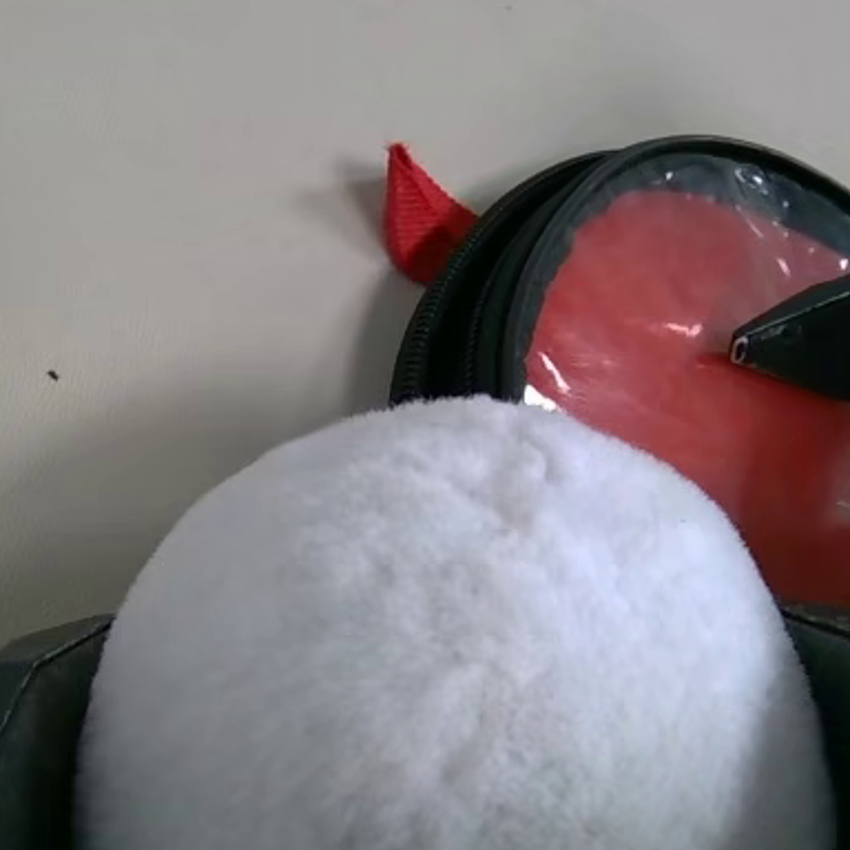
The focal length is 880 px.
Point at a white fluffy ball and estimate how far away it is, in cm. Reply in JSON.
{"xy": [454, 705], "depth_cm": 6.8}
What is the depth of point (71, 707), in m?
0.080
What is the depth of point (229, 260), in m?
0.157
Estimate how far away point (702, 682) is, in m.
0.073
